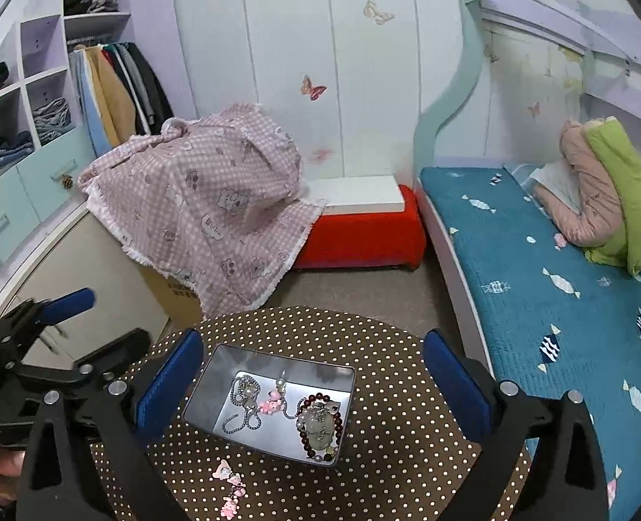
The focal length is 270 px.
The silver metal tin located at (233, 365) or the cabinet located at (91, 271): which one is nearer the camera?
The silver metal tin
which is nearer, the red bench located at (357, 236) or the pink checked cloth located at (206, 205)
The pink checked cloth
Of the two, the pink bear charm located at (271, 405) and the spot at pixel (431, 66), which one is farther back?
The spot at pixel (431, 66)
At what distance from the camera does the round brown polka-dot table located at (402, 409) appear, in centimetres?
About 24.9 cm
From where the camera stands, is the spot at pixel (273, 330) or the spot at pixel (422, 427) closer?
The spot at pixel (422, 427)
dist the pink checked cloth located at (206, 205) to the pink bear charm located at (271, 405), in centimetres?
About 66.7 cm
